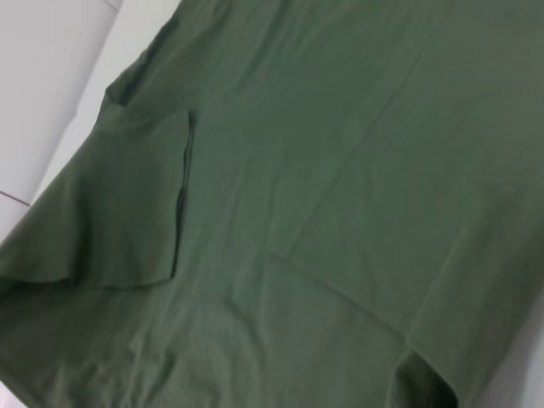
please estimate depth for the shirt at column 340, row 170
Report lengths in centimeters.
~32.2 cm
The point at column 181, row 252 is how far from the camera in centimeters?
~41.8 cm
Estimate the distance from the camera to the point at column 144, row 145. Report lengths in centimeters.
~55.6 cm
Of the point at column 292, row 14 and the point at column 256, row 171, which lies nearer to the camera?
the point at column 256, row 171
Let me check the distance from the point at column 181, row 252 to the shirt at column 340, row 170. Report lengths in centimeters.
~16.3 cm
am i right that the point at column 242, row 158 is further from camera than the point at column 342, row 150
yes
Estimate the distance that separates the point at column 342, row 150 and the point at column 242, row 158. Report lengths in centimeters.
~10.8 cm
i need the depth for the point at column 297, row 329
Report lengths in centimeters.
~29.0 cm
